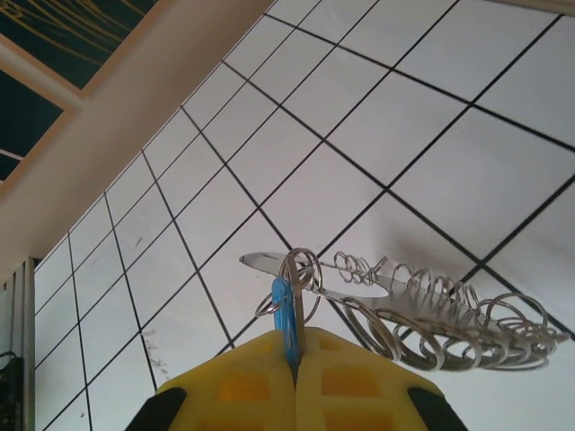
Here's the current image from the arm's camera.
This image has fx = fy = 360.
Give me the depth of pixel (50, 48). Roughly is fine.
I'd estimate 509 millimeters.
So is pixel (172, 316) further from the camera than 910 millimeters, would you say? (Y/N)
N
I'm wondering how far pixel (355, 381) is from pixel (382, 163). Roughly is fine.
Straight line: 277 millimeters.
How far does pixel (354, 196) lie from the point of view of this shot? Roughly is fine.
Maybe 326 millimeters.
